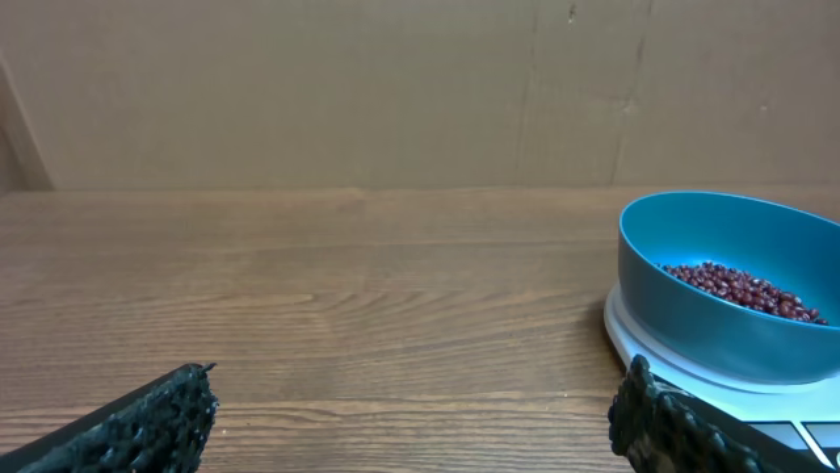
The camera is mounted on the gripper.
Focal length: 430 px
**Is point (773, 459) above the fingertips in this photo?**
no

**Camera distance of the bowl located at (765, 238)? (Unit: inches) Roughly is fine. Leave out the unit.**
13

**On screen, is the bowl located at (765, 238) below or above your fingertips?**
above

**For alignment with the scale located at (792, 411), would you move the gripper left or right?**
right

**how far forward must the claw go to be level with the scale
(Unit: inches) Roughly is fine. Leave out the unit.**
5

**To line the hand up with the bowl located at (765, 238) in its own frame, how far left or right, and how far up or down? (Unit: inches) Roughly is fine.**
right by 11; down by 3

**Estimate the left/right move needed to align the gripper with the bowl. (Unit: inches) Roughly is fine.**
right by 11

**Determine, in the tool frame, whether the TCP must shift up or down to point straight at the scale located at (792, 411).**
down

